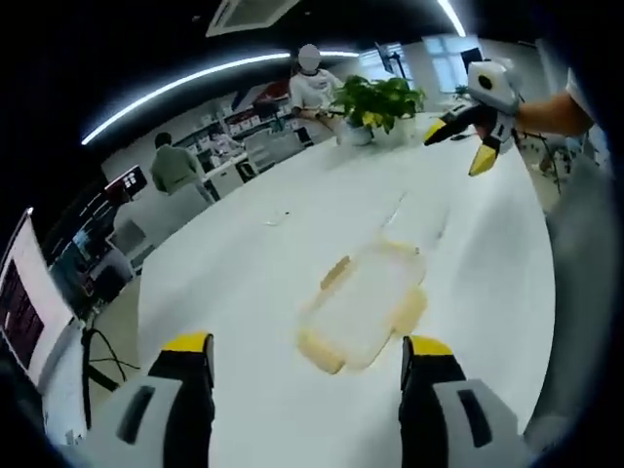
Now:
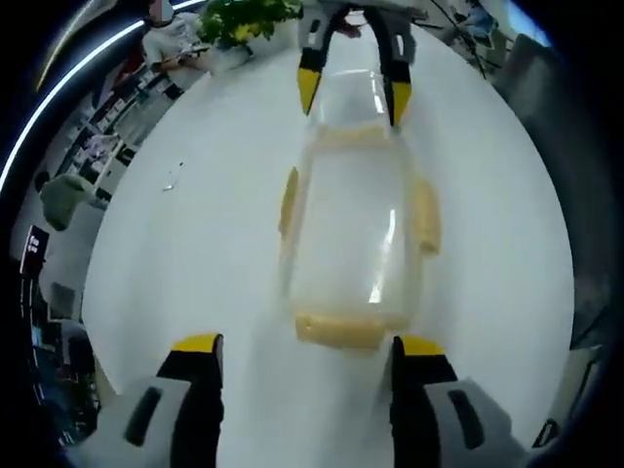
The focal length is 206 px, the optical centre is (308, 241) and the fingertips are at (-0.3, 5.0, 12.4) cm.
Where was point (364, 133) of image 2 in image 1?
[404, 247]
